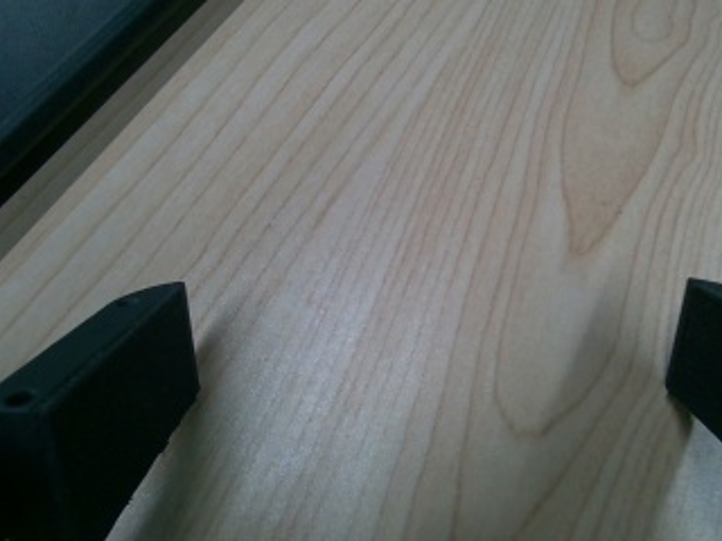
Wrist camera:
Query: If you stretched a string from the spot at 497,429 straight to the spot at 578,244, how long would it be (meters)?
Result: Looks like 0.068 m.
Query: Give the depth of the spot at 330,442 relative to the camera. (in meters)
Result: Maybe 0.134 m.
Query: How far does the spot at 249,172 lie from the point of view of this shot (meters)?
Result: 0.174 m from the camera.
Query: At what distance from the camera does the spot at 578,244 appear (meters)?
Result: It's roughly 0.160 m from the lens.
Query: What distance separates the spot at 156,397 from the camera (meters)?
Result: Its depth is about 0.087 m.
Query: How far into the scene is the spot at 497,429, counting from the camera (meters)?
Result: About 0.135 m.
